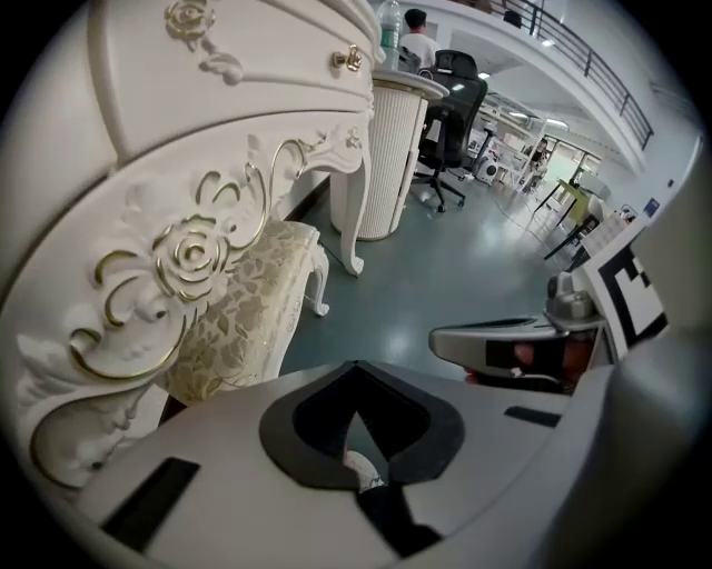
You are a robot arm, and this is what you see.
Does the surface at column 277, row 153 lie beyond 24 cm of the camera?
no
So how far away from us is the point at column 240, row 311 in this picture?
The depth of the point at column 240, row 311 is 18.4 cm.
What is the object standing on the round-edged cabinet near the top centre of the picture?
A clear plastic bottle
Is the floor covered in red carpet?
No, it's a smooth grey-green floor
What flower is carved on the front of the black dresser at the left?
The dresser is white; the flower is a rose
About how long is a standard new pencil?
About 19 cm (7.5 inches)
